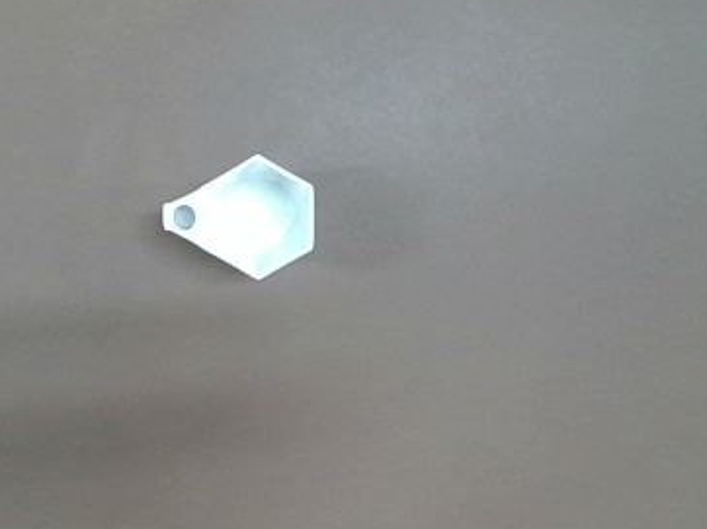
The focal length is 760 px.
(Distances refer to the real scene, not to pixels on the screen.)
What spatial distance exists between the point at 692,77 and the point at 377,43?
25.7cm

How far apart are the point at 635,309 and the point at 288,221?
30.3 centimetres

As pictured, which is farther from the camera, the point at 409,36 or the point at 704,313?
the point at 704,313

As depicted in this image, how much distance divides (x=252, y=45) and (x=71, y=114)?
15.9 cm

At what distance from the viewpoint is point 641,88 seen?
2.101ft

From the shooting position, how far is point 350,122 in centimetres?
62.5

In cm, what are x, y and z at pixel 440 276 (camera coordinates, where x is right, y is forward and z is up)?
(7.1, 64.4, -1.0)

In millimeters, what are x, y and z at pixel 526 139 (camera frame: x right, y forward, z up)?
(140, 637, 102)

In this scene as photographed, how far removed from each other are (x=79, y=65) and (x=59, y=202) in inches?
4.44

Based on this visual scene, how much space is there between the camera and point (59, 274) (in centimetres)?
61.8

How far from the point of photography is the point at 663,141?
2.120 feet

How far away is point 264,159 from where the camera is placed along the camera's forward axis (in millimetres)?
604

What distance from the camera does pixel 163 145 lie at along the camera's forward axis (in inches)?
24.20

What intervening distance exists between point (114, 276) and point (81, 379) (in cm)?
9.5

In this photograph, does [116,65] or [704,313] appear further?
[704,313]

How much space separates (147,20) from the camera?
60.3cm

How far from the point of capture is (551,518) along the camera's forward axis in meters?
0.673

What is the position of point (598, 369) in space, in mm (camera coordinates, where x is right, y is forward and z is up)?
(207, 662, -90)

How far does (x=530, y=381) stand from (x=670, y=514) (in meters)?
0.176

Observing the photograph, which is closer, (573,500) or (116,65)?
(116,65)

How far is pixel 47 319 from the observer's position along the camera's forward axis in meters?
0.621
